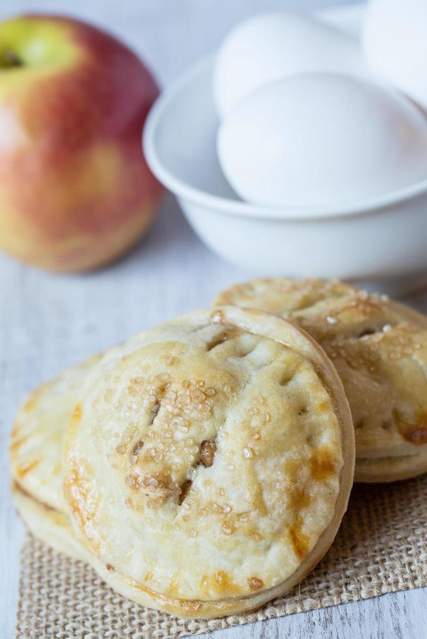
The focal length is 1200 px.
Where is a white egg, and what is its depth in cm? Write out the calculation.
Position in the image: (279, 55)
Edges: (213, 69), (350, 38)
Size in pixels = sqrt((350 - 213)**2 + (69 - 38)**2) = 140 px
Actual size ~ 5.0 cm
Depth = focal length * actual size / size in pixels = 1200 * 5.0 / 140 = 42.9 cm
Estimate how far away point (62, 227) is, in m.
0.457
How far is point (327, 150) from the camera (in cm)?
38.3
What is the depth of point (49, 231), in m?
0.457
